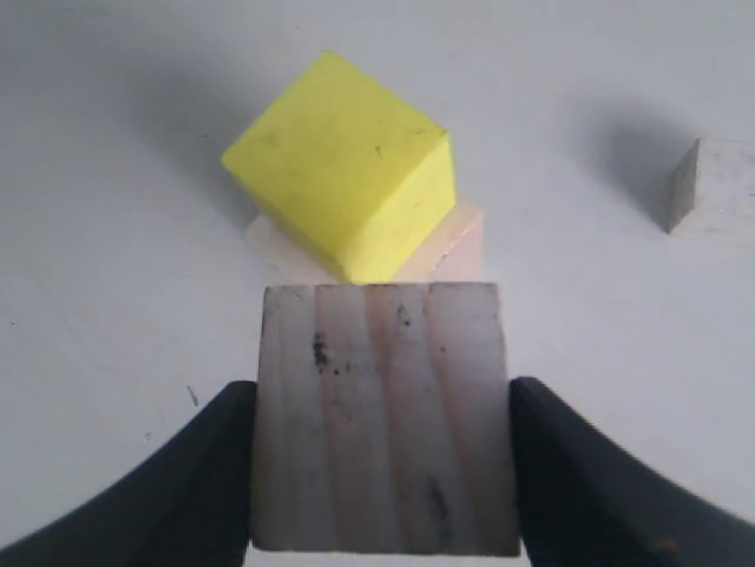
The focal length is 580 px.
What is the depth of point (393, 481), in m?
0.095
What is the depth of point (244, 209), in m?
0.366
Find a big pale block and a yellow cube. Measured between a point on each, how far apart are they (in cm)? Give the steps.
Big pale block: pixel (345, 461), depth ≈ 8.5 cm
Yellow cube: pixel (345, 164), depth ≈ 19.9 cm
Offset in the image plane ≈ 6.2 cm
Depth offset = 19.9 - 8.5 = 11.4 cm
Total distance = √(offset in the image plane² + depth offset²) = √(6.2² + 11.4²) = 13.0 cm
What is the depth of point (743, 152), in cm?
28.4
